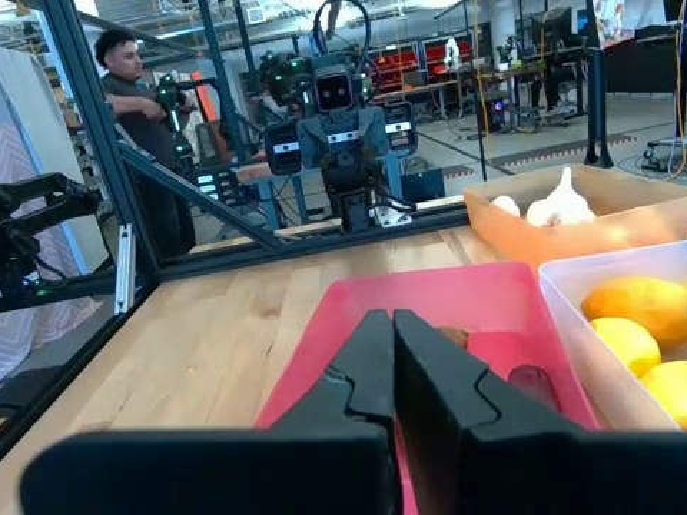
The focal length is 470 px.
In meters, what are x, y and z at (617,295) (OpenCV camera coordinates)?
(0.217, 0.030, 0.369)

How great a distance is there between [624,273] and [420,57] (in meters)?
4.793

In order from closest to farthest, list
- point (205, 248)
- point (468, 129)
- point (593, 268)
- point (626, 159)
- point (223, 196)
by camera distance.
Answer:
point (593, 268), point (205, 248), point (223, 196), point (626, 159), point (468, 129)

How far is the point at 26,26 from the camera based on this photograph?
3456 millimetres

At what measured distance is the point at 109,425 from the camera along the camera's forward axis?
41.7 cm

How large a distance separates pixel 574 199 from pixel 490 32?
4.815 metres

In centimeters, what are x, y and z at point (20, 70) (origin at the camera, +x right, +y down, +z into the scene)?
(-220.9, -127.8, 313.3)

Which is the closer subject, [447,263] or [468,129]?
[447,263]

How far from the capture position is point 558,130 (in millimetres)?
4943

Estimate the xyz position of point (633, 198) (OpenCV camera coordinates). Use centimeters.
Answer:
(37.2, -7.6, 59.6)

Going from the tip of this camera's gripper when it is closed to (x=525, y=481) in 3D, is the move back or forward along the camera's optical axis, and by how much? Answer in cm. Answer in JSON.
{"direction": "back", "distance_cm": 6.6}

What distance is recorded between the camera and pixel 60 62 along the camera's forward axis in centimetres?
66.2

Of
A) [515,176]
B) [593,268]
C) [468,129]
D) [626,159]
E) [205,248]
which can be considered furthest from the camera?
[468,129]

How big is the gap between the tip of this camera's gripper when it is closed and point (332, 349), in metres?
0.293

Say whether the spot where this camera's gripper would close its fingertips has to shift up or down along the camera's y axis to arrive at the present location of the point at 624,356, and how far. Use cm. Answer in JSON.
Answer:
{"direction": "down", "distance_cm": 4.8}

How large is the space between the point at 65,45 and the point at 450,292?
63.8cm

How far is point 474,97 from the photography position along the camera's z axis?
4775 millimetres

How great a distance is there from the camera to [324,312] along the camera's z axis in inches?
15.74

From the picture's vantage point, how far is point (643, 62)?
4760mm

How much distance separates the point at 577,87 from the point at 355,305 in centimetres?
552.0

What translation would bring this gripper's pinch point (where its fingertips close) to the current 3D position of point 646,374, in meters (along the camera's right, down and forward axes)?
(0.179, 0.054, 0.180)

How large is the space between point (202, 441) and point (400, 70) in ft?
16.864

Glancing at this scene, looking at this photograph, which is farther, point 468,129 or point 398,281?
point 468,129

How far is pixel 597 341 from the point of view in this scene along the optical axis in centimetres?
29.8

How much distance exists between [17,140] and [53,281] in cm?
285.9

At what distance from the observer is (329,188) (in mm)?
729

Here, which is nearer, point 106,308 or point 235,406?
point 235,406
